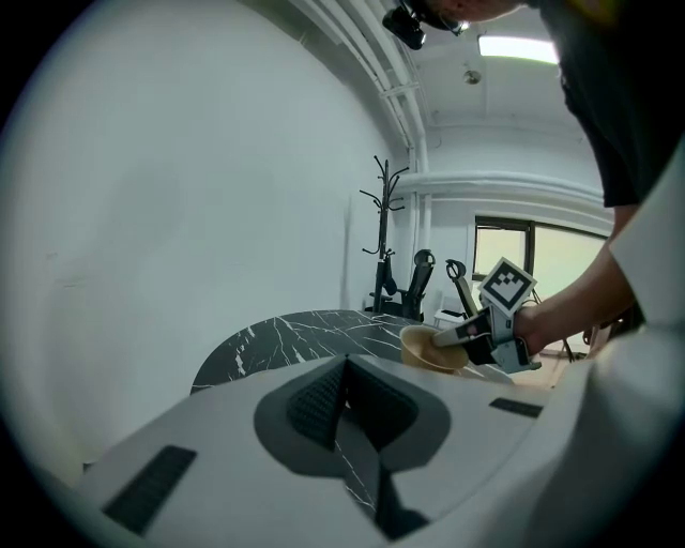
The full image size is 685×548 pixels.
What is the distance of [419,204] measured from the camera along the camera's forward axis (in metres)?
2.01

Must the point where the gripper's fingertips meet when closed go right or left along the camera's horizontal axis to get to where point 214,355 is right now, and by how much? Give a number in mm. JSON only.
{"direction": "left", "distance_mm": 324}

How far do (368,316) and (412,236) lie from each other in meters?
1.70

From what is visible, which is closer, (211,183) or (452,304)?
(211,183)

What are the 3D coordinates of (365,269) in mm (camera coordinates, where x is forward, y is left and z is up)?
(1635, -239, 59)

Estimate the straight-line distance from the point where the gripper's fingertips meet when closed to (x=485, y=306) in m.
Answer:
0.22

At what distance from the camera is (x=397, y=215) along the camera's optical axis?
2222 mm

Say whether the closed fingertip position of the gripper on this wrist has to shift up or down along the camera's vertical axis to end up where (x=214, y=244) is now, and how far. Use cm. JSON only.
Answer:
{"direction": "up", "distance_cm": 17.9}

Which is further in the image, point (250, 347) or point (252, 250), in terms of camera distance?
point (252, 250)

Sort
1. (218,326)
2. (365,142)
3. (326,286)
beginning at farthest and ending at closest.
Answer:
(365,142) > (326,286) > (218,326)

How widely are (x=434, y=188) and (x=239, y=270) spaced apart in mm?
2251

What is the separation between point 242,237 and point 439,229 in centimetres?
229.3

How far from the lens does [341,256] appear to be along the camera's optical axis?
1.29 m

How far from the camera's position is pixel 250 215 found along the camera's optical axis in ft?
2.22

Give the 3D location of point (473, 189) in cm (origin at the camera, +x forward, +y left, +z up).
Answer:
(147.1, -156.4, 101.4)

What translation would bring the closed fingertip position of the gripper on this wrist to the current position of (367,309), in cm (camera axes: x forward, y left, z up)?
(164.7, -27.6, -33.7)

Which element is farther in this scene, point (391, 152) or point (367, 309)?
point (391, 152)

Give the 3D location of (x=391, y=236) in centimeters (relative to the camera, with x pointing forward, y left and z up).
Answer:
(220.6, -69.8, 55.6)

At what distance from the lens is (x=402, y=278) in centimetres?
218.9

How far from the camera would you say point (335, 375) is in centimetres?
9.0

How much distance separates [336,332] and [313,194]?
2.815 feet

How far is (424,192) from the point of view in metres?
1.88

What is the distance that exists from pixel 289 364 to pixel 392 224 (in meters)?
2.26

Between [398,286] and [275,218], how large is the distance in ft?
6.22

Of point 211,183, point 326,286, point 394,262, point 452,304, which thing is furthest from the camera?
point 394,262

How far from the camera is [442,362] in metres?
0.24

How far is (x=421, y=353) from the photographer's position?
0.873ft
